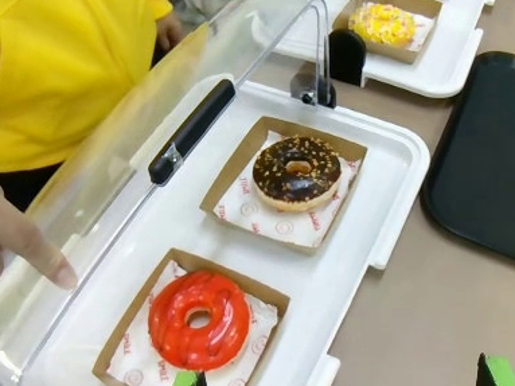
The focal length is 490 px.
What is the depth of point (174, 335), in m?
0.402
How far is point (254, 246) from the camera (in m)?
0.492
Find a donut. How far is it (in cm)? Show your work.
Position in the image: (205, 349)
Edges: (149, 320), (249, 320)
Span in pixels = 249 - 149 = 100 px
True span ~ 8.9 cm
Distance = focal length * true span / span in pixels = 490 * 8.9 / 100 = 43.6 cm
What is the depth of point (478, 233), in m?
0.498
